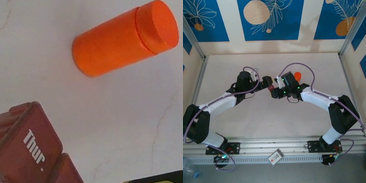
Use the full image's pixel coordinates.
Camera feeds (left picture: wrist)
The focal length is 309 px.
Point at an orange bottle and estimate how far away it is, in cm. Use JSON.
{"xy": [123, 41], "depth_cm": 30.4}
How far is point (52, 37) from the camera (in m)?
0.33
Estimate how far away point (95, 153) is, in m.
0.33
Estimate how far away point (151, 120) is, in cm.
43.4
